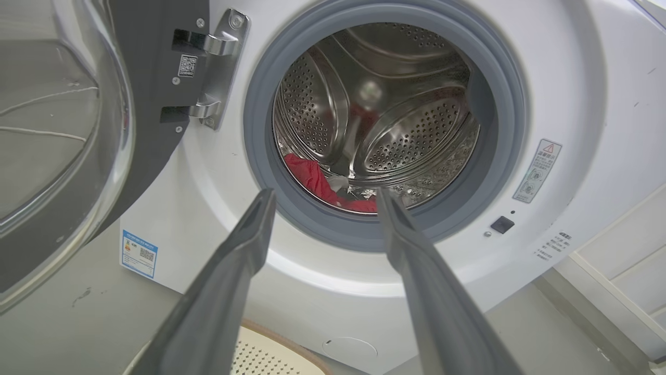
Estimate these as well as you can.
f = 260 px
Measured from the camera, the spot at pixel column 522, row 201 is 13.1 in away.
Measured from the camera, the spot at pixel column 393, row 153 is 29.7 in away.
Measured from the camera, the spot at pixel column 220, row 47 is 10.5 in away.
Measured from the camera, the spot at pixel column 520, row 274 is 14.4 in away.
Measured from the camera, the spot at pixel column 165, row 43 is 8.4 in away.
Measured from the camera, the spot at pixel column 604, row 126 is 10.1 in away.
